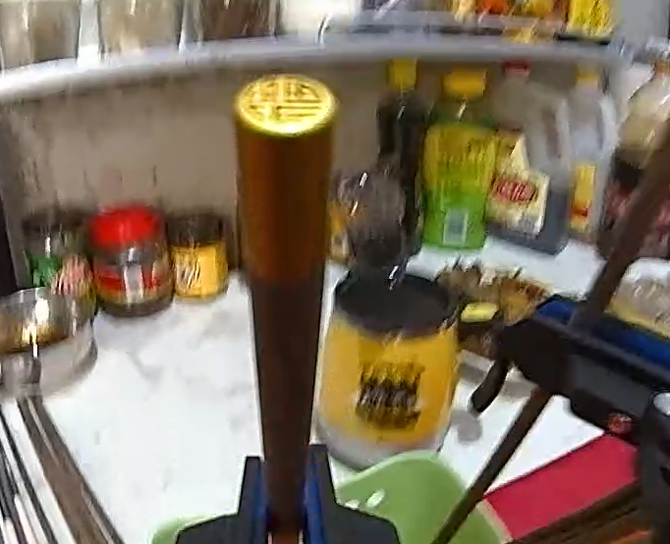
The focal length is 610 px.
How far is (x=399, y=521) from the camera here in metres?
0.28

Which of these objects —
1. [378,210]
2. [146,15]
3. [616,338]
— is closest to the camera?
[616,338]

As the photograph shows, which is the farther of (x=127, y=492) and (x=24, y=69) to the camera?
(x=24, y=69)

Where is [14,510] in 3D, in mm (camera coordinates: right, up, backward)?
(-238, -176, -382)

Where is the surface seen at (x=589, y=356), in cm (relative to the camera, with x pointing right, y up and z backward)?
(6.0, -1.9, -13.3)

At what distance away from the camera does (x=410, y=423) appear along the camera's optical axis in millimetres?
413

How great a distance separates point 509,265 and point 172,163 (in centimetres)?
44.5

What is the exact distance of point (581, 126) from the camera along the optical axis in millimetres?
803

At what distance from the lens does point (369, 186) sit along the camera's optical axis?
0.72 m

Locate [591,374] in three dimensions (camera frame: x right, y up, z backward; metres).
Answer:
(0.059, -0.022, -0.129)

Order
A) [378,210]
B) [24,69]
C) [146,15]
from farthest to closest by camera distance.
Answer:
[378,210]
[146,15]
[24,69]

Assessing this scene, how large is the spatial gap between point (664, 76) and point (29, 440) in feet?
2.75

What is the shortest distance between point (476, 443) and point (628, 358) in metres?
0.38

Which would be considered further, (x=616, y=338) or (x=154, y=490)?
(x=154, y=490)

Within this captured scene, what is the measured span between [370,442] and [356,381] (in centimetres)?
5.3

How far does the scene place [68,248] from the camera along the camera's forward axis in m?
0.58

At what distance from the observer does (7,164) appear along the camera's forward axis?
22.43 inches

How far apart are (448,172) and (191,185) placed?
1.062ft

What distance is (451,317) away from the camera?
16.12 inches

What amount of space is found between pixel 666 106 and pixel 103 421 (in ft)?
2.48

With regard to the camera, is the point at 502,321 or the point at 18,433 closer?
the point at 502,321

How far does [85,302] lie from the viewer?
0.59m

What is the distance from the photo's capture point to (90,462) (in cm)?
43.9
